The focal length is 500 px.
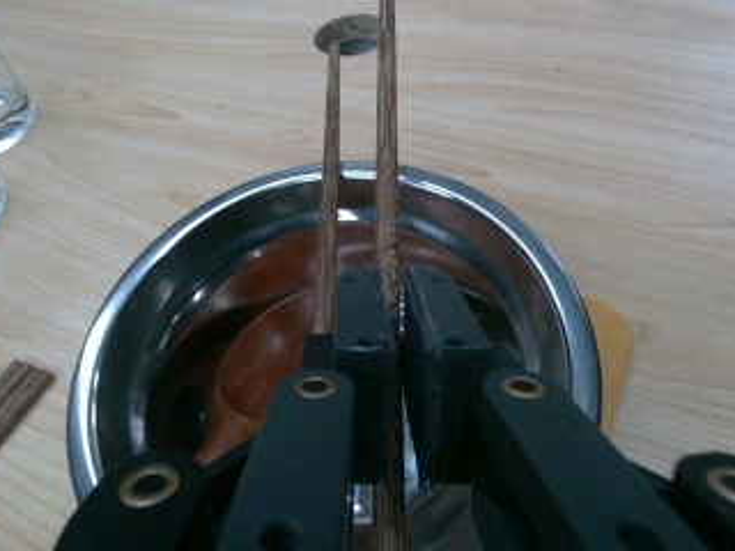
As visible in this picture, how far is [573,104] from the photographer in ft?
0.83

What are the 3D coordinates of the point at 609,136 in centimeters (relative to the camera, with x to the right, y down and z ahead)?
(11.3, -6.5, 23.7)

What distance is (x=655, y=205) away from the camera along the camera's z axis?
210 mm

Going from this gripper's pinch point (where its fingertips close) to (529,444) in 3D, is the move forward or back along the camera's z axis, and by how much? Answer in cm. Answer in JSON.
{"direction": "back", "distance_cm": 5.3}

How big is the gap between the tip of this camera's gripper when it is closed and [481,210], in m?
0.06

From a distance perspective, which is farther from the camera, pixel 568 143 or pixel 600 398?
pixel 568 143

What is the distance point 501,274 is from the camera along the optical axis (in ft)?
0.49

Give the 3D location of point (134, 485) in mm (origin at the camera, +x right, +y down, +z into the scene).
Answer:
(-26, 24, 55)

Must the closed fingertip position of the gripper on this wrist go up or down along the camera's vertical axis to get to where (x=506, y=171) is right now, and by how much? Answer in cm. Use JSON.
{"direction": "up", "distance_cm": 5.4}

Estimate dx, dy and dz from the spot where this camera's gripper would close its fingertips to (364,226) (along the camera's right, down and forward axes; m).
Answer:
(-0.006, -0.023, 0.059)

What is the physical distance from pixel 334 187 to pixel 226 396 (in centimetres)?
7.4

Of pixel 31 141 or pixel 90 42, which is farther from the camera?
pixel 90 42

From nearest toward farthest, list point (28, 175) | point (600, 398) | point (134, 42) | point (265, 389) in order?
point (600, 398) < point (265, 389) < point (28, 175) < point (134, 42)

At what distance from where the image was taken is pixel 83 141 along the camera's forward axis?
0.909 ft

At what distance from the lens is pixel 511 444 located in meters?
0.06

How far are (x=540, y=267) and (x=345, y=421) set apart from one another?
3.58 inches

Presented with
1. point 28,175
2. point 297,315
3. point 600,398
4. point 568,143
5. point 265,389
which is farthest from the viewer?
point 28,175

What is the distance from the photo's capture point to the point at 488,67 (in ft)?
0.91

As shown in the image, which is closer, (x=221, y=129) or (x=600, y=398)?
(x=600, y=398)

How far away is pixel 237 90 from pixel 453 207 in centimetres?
19.1

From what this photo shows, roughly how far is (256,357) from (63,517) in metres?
0.08

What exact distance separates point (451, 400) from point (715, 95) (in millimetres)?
252

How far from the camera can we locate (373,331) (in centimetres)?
8.1

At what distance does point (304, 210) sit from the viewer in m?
0.17

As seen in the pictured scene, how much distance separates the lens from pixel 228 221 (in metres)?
0.17

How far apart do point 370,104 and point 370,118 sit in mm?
12

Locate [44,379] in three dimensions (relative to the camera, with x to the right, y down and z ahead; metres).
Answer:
(-0.124, 0.040, 0.185)
